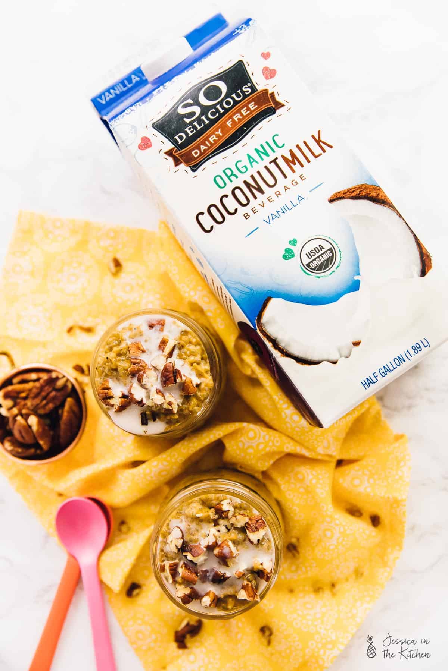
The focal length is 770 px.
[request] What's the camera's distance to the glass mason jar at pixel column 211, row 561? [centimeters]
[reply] Around 44.8cm.
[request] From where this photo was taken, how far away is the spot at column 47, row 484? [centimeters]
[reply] 51.7cm.
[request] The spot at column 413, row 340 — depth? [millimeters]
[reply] Around 433mm.
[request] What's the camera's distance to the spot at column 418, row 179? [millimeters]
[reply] 534mm or so.
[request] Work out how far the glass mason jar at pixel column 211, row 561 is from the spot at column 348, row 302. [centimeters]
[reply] roughly 17.0cm
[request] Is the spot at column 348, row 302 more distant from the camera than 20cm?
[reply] yes
